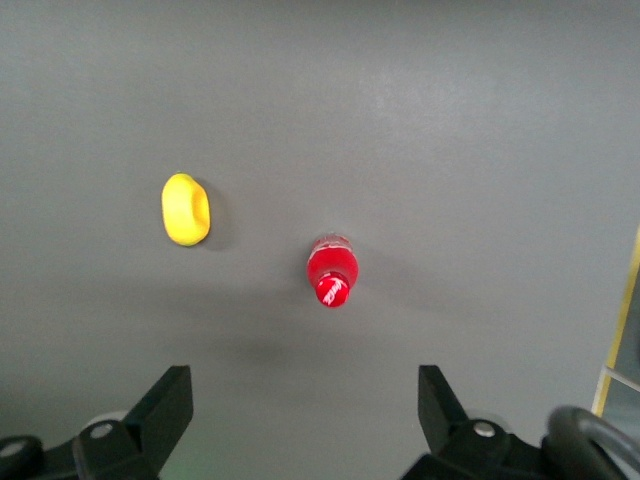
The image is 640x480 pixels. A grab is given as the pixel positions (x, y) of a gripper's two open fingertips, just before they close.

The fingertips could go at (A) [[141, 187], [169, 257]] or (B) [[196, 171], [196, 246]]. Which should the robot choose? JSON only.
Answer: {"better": "B", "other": "misses"}

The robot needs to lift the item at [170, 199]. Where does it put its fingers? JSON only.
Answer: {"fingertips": [[163, 180], [212, 238]]}

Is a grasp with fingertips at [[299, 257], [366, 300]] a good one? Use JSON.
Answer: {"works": true}

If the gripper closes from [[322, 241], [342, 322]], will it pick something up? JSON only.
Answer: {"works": true}

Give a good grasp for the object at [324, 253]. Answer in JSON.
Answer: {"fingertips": [[304, 277], [360, 273]]}

